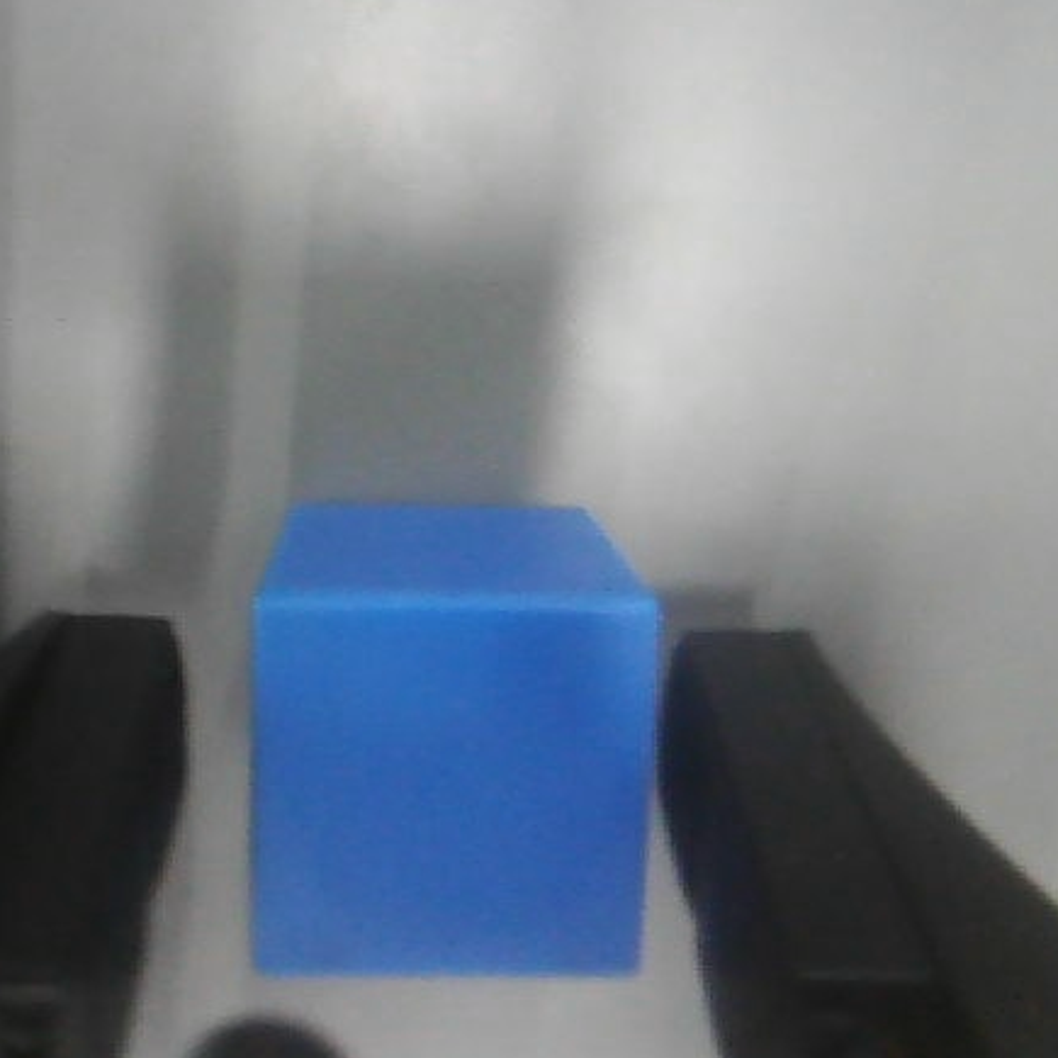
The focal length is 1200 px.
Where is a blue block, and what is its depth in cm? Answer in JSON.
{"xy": [456, 657], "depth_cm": 10.2}
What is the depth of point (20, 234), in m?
0.130
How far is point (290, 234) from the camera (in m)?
0.130
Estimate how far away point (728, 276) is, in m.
0.132
